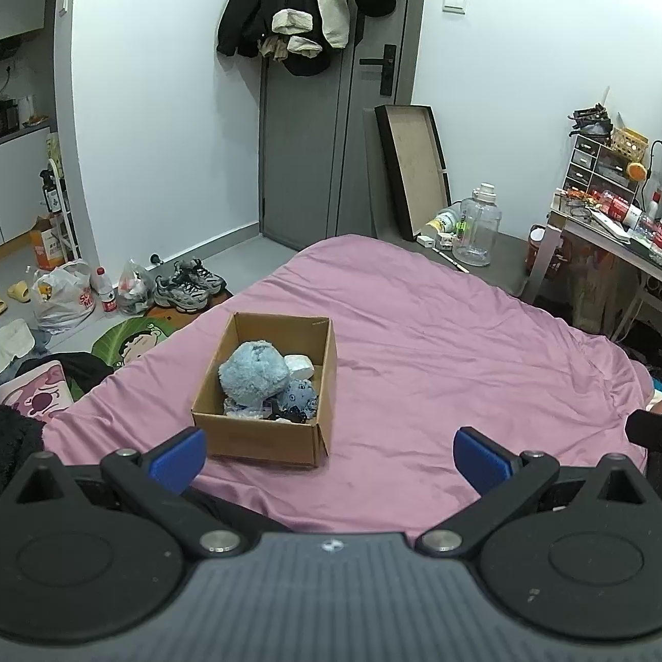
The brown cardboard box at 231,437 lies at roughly 17.4 inches from the camera.
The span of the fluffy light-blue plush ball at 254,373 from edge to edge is 3.5 inches.
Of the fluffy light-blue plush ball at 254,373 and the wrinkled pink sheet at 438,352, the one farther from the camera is the wrinkled pink sheet.
